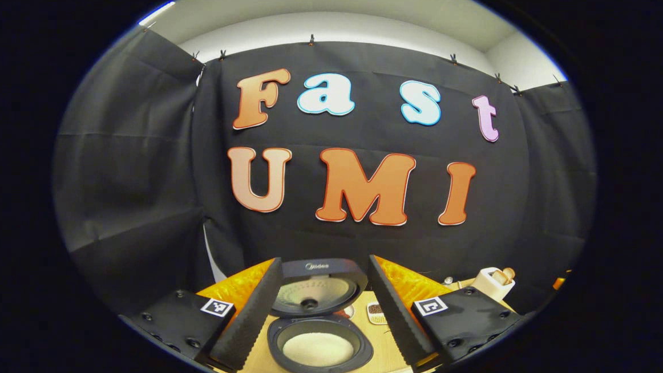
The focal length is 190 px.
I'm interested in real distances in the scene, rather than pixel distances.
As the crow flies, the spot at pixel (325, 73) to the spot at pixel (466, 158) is 0.757 metres.
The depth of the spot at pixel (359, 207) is 0.693 metres.
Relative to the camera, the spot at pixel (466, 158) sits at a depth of 0.636 metres.
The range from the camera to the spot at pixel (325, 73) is 0.662 metres.
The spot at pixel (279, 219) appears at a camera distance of 0.759 metres.
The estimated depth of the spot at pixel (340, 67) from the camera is 0.651 metres.
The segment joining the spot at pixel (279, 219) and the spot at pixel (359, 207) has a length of 0.344 metres.
